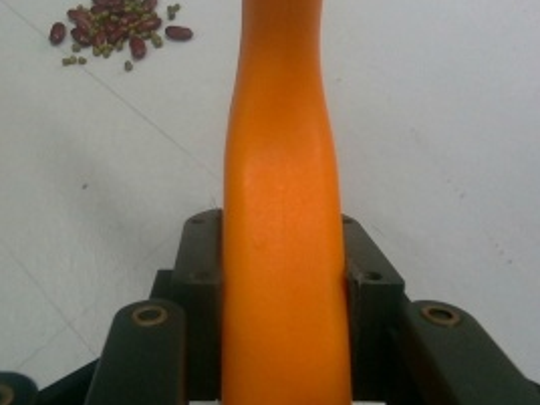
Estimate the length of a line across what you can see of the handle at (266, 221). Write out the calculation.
Physical size ~ 2.3 cm
Edges: (224, 221), (341, 221)
Size in the image = 341 - 224 = 117 px
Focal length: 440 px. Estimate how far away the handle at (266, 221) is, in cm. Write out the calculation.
Distance = focal length * physical size / size in the image = 440 * 2.3 / 117 = 8.6 cm
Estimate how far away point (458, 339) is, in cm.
6.5
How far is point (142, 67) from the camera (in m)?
0.247
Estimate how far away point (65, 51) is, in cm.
25.6
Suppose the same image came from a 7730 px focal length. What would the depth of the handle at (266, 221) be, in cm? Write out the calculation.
Distance = focal length * physical size / size in the image = 7730 * 2.3 / 117 = 152.0 cm
